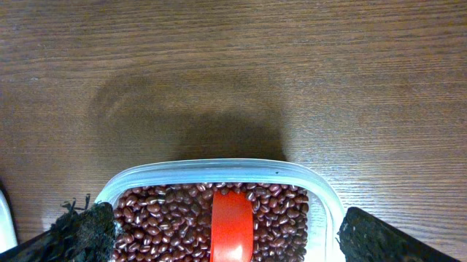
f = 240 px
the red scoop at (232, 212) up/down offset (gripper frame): Down: 47 millimeters.
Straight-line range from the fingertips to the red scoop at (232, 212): 71 millimeters.
